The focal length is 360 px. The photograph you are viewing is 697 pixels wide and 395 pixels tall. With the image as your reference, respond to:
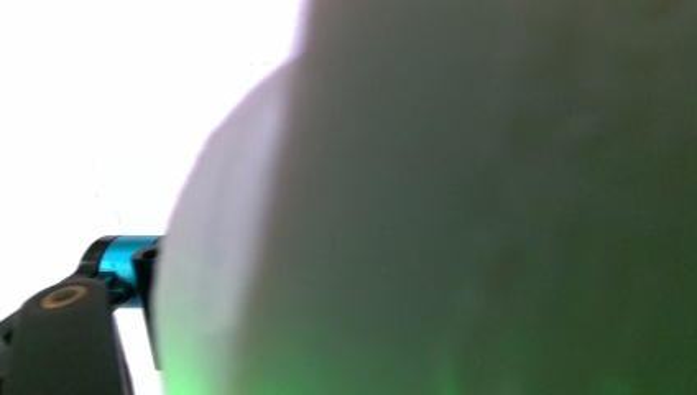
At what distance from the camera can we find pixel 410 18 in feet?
0.709

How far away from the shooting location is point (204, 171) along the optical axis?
0.705ft

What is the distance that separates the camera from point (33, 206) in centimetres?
21.6

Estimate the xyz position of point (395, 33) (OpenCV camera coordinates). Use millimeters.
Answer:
(28, -99, 216)

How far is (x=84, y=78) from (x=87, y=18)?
0.039 metres

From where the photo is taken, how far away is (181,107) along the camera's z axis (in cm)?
21.8

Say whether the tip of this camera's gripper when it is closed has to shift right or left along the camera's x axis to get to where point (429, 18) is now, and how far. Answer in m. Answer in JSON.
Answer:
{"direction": "right", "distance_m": 0.040}

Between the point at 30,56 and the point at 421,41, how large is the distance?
0.809 feet

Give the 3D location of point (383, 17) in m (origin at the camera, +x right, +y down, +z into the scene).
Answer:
(0.021, -0.110, 0.217)

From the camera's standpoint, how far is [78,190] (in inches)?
8.49

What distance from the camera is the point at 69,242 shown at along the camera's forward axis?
0.213 metres

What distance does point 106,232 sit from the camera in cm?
21.2

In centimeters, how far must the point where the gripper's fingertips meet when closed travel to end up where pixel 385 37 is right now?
14.7

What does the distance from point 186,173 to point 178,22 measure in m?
0.097

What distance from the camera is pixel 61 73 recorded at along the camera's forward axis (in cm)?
22.3

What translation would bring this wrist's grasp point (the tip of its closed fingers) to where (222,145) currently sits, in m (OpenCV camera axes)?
(-0.085, -0.039, 0.101)

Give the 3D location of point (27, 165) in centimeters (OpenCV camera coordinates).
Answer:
(-19.8, -2.0, 21.8)

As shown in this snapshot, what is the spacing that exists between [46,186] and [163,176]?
73mm

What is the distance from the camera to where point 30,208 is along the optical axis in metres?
0.216

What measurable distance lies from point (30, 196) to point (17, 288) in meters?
0.055

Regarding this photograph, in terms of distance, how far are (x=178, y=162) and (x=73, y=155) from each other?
0.220 ft
